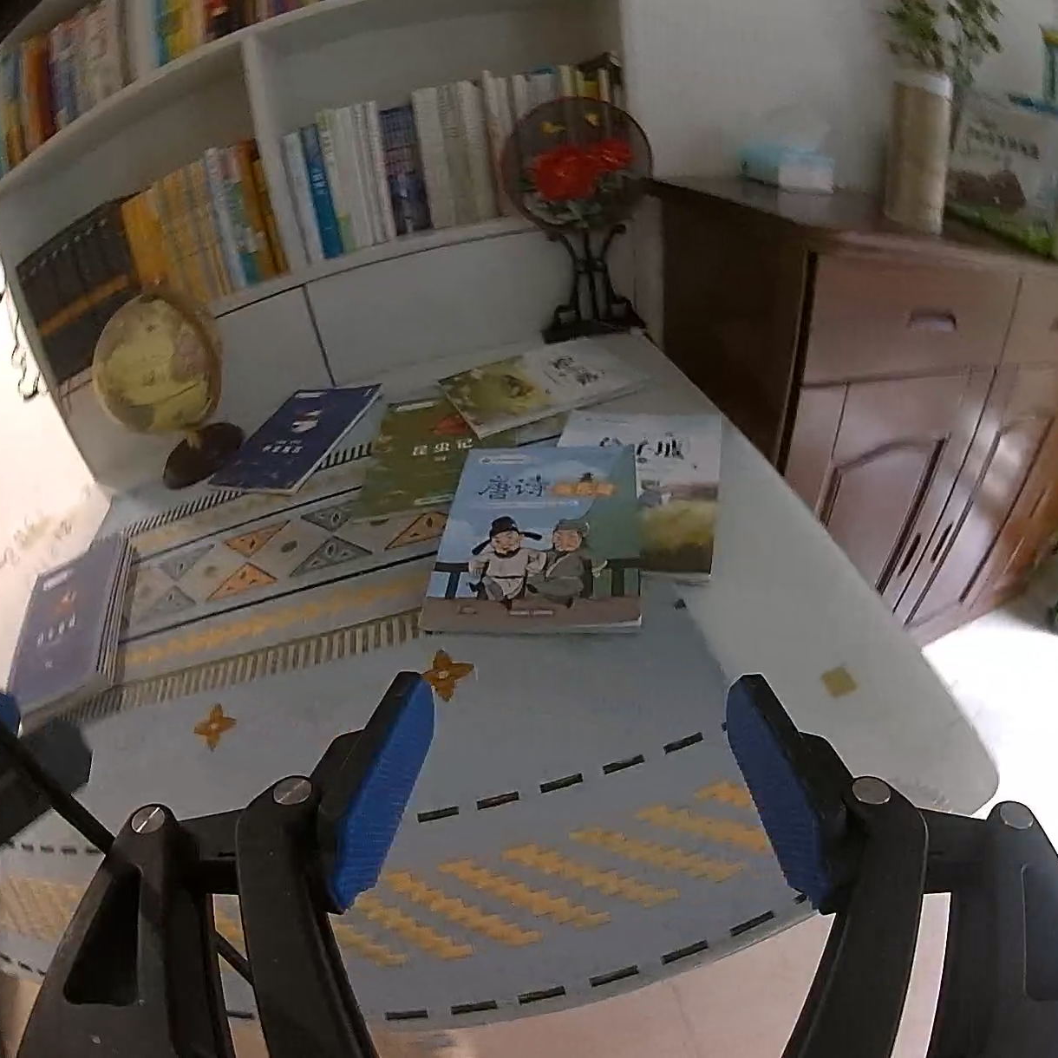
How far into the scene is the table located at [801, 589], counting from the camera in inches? 15.4 in
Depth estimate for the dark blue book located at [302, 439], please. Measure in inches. 23.9 in
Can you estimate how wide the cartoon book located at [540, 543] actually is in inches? 6.5 in
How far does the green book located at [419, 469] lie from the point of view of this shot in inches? 21.0 in
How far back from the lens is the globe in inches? 17.7 in
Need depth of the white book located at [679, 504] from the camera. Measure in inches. 18.1 in
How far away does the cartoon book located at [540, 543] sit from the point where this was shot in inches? 17.1 in
